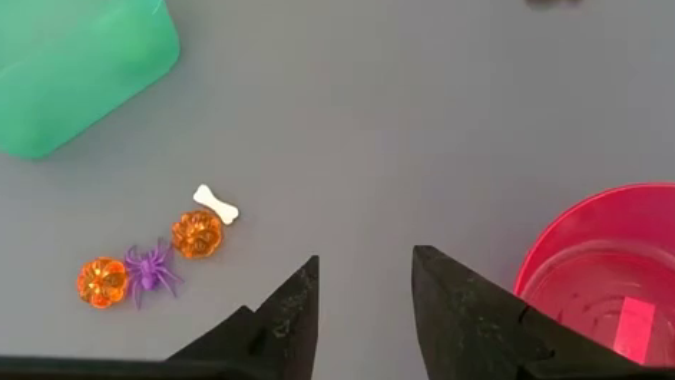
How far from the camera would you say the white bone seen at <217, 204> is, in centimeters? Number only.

22.9

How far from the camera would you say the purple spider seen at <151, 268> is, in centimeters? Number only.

21.8

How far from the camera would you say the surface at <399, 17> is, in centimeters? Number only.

26.0

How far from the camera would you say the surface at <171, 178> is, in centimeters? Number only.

23.6

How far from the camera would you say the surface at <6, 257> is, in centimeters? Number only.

22.7

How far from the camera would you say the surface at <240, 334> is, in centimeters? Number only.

6.3

